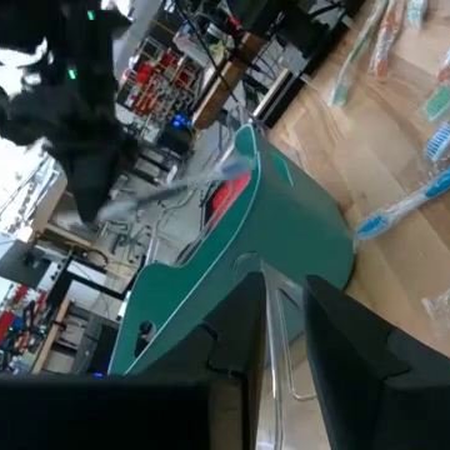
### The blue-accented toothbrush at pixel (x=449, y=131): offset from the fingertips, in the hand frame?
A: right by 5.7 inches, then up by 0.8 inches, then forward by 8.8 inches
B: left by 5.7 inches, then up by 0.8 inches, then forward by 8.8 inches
A

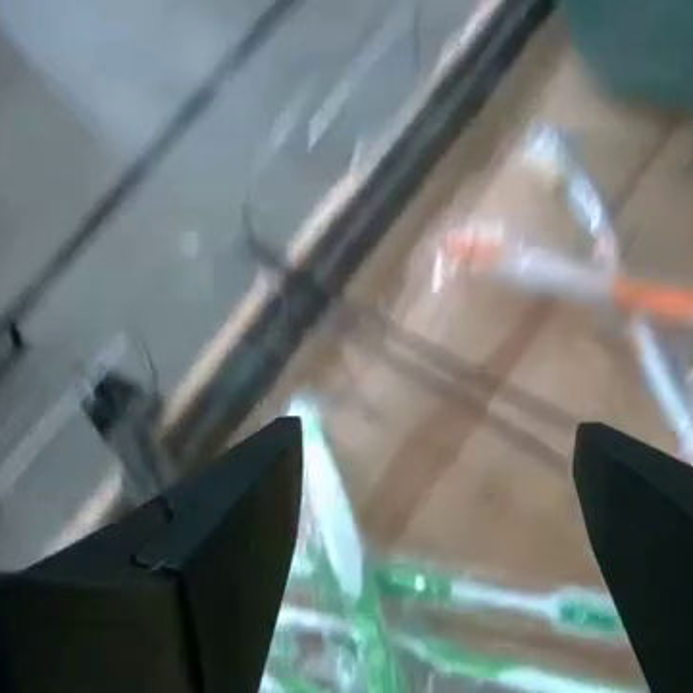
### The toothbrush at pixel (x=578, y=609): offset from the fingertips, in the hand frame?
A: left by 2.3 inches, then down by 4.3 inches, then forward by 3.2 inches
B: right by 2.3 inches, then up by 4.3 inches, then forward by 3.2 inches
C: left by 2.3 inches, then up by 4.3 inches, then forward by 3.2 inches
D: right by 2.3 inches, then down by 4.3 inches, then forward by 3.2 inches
D

